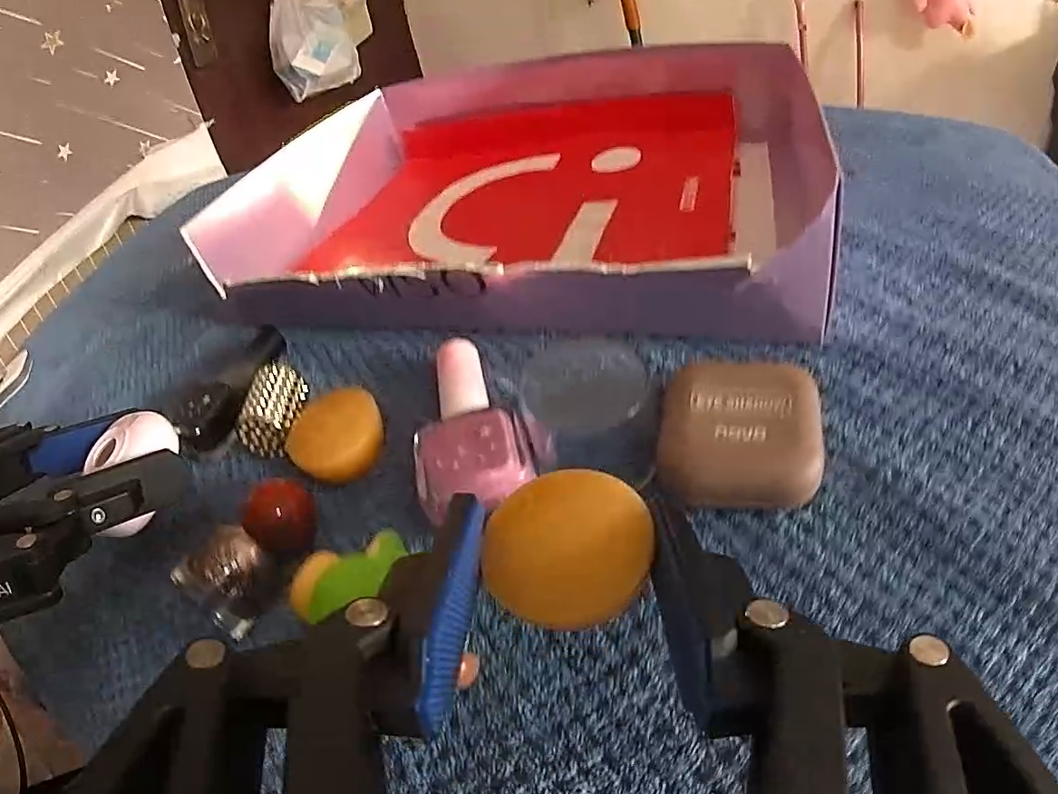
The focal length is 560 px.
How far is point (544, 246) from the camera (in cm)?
28.0
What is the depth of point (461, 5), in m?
1.282
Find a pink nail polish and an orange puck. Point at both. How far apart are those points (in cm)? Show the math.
Pink nail polish: pixel (470, 455), depth ≈ 16.2 cm
Orange puck: pixel (567, 545), depth ≈ 10.3 cm
Gap across the image ≈ 2.9 cm
Depth gap = 16.2 - 10.3 = 5.9 cm
Total distance = √(gap across the image² + depth gap²) = √(2.9² + 5.9²) = 6.6 cm
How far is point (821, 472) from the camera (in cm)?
14.1
